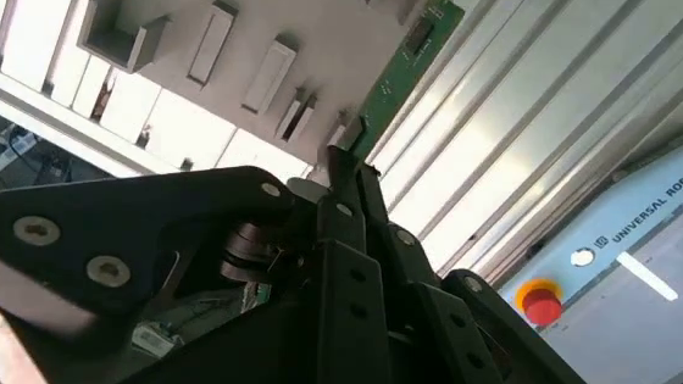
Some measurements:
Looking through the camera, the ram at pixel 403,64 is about 16 cm away.
